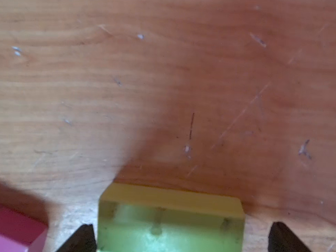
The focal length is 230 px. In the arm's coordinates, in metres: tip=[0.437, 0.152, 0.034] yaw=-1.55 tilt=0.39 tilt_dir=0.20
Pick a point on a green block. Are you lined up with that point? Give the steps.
Green block: at (166, 234)
Spot straight below the gripper: (185, 238)
Offset right in the picture ~ -0.007 m
Offset up in the picture ~ 0.004 m
Picture right, in the arm's axes = (cos(yaw), sin(yaw)) = (cos(-1.55), sin(-1.55)) = (0.021, -1.000)
Picture up, in the arm's axes = (-sin(yaw), cos(yaw)) = (1.000, 0.021)
Move = offset right * picture right + offset up * picture up = -0.007 * (0.021, -1.000) + 0.004 * (1.000, 0.021) = (0.004, 0.007) m
Target = tip + move = (0.437, 0.152) + (0.004, 0.007) = (0.441, 0.159) m
Distance to move = sqrt(0.004**2 + 0.007**2) = 0.008 m
Lined up (within 0.02 m)? 0.008 < 0.02, so yes
